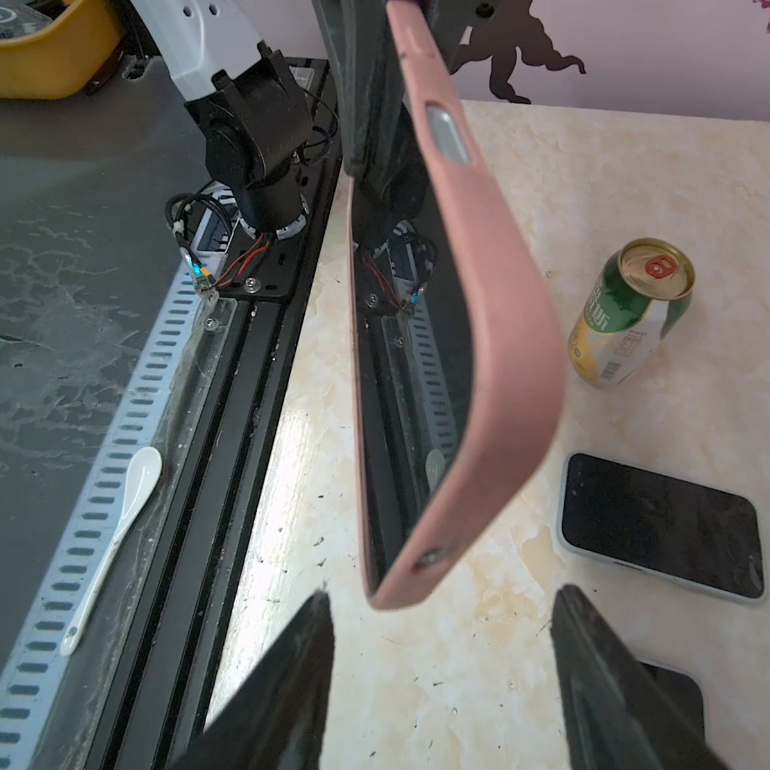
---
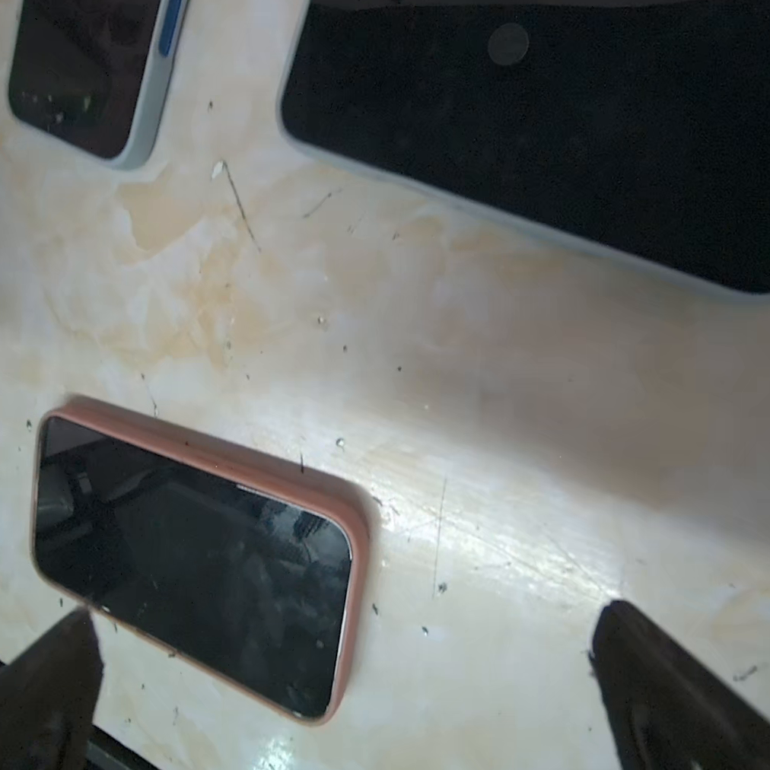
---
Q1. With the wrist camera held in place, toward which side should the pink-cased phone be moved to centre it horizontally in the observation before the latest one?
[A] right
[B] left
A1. B

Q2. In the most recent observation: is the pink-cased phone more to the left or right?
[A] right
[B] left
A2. B

